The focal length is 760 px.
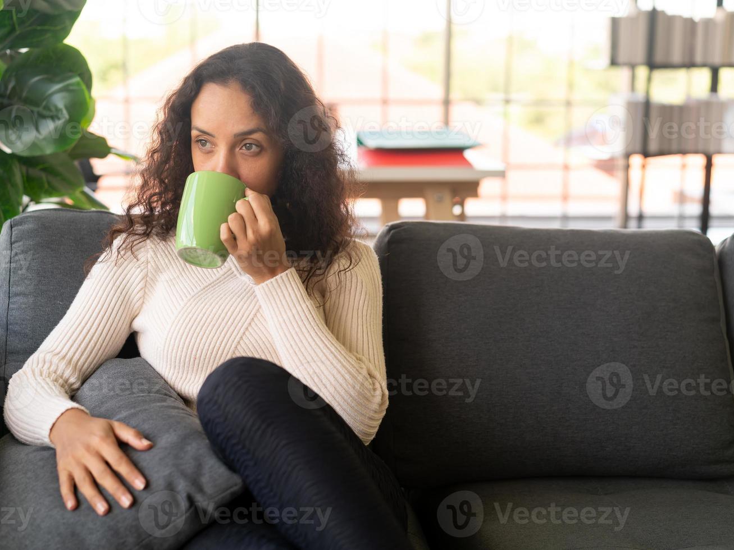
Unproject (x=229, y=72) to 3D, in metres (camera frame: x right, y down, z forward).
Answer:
(-0.24, -0.35, 1.31)

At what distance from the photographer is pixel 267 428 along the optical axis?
37.9 inches

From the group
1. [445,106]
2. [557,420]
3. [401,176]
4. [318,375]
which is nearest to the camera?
[318,375]

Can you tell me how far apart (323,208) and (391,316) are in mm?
240

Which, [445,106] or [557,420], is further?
[445,106]

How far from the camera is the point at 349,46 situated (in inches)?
259

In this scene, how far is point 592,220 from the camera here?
6534 mm

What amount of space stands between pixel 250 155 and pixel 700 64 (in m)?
3.71

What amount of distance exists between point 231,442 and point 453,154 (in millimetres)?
1887

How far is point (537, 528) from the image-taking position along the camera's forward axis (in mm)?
1242

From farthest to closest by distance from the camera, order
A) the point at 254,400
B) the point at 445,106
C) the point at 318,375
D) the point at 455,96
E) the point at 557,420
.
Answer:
the point at 455,96 → the point at 445,106 → the point at 557,420 → the point at 318,375 → the point at 254,400

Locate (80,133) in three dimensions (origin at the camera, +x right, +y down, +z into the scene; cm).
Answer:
(-67, -33, 176)

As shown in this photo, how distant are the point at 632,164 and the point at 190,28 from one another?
149 inches

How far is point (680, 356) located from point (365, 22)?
4405mm

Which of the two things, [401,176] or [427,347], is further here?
[401,176]

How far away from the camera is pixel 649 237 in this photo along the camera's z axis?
1.55 meters

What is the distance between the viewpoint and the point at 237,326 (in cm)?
124

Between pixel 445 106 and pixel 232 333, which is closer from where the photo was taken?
pixel 232 333

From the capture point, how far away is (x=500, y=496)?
1.36 meters

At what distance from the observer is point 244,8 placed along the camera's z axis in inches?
185

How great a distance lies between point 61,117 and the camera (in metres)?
1.76

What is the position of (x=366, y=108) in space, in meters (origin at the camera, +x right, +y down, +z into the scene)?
(-0.01, -1.38, 6.32)

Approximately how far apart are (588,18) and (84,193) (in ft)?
15.3
